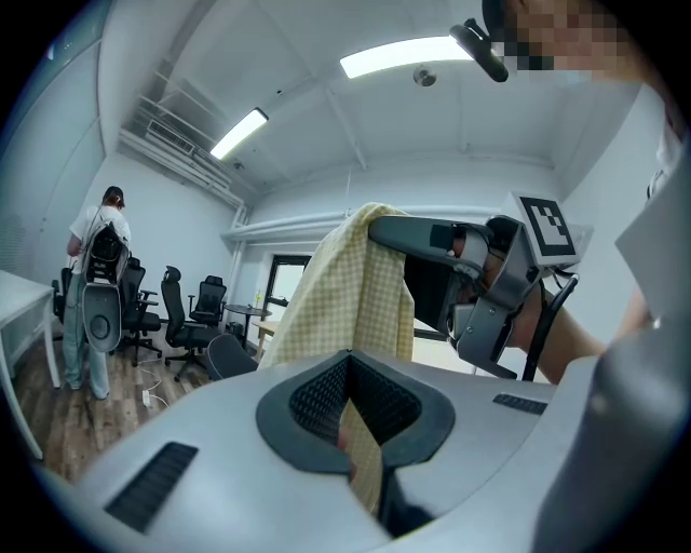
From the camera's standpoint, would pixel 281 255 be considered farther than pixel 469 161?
Yes

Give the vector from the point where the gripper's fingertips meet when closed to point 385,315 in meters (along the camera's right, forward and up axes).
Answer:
(0.030, 0.046, 0.012)

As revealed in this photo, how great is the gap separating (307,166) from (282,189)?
807 mm

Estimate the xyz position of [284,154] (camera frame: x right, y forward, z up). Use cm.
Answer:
(-113.5, 243.3, 214.5)

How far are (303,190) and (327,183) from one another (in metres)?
0.518

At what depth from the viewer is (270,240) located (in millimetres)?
3104

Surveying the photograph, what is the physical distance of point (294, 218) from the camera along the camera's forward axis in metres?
2.060

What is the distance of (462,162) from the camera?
5.709 ft

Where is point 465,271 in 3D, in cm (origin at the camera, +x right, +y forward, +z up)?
(9.9, 12.0, 0.2)

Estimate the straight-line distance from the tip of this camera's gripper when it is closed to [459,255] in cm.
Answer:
10.9

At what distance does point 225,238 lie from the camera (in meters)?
3.150

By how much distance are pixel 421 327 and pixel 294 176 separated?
11.638 feet

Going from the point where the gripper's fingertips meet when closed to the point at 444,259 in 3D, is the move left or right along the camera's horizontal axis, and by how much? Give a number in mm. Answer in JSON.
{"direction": "right", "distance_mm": 72}

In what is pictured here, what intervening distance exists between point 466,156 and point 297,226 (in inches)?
103.36

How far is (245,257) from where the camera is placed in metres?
3.383

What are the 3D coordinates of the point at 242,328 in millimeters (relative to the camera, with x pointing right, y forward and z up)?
(-2169, 2927, -1122)

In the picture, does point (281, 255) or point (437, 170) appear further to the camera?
point (281, 255)

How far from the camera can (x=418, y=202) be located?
189.8 centimetres

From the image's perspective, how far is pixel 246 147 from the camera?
2252mm

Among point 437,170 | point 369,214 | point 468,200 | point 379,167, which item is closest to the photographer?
point 369,214

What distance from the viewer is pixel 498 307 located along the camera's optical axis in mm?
102

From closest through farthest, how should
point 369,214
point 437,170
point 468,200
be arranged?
point 369,214 → point 468,200 → point 437,170

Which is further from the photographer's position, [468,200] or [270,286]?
[270,286]

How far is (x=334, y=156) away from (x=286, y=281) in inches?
96.53

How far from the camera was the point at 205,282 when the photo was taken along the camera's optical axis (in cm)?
262.5

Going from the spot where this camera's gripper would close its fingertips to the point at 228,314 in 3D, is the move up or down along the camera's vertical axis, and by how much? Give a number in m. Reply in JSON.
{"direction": "down", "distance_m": 0.839}

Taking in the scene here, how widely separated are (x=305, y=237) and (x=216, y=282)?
209.6cm
